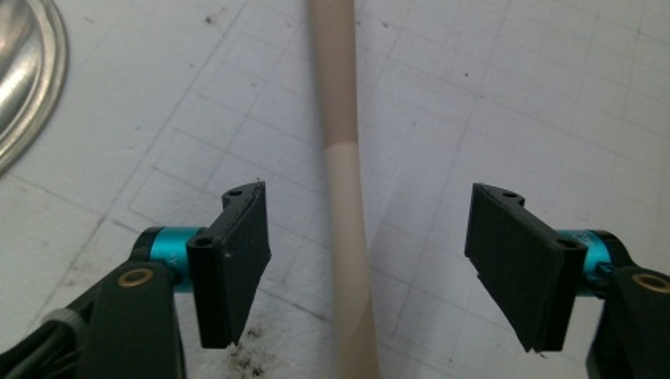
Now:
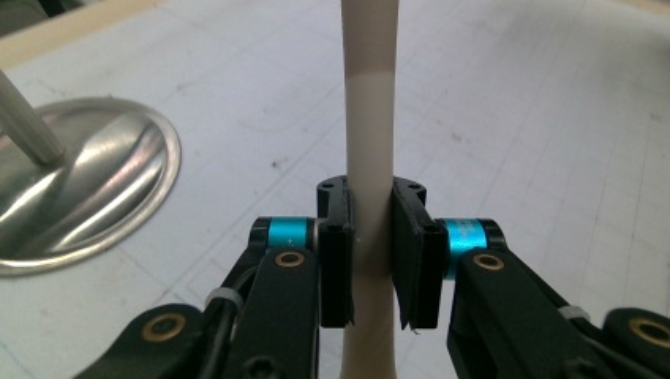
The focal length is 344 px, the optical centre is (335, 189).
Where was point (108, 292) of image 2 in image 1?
[18, 236]
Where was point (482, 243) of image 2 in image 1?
on the gripper
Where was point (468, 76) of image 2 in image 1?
out of view
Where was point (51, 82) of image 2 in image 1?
out of view
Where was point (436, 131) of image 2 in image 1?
out of view
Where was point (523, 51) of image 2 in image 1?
out of view
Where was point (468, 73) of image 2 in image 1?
out of view
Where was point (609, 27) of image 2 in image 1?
out of view
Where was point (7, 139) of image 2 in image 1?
out of view
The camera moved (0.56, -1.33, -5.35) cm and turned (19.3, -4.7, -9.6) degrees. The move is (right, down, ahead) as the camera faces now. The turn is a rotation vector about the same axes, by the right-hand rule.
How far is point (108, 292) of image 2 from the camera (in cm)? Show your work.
Match in image 1: (18, 236)
Lens distortion: small
With the camera's turn undone = (18, 236) rotated by (-19.3, 4.7, 9.6) degrees = (32, 301)
Shift in x = 32 - 108 = -76 px
Pixels from centre = 32 - 335 = -303 px
Depth = (focal length · move right - pixels from centre · move ahead) / shift = (344 · 0.56 - (-303) · (-5.35)) / (-76) = (192.64 - 1621.05) / (-76) = -1428.41 / (-76) = 18.8 cm
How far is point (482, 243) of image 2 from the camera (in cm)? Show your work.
Match in image 1: it moves with the camera, so can't triangulate
Depth by eye ≈ 7.7 cm
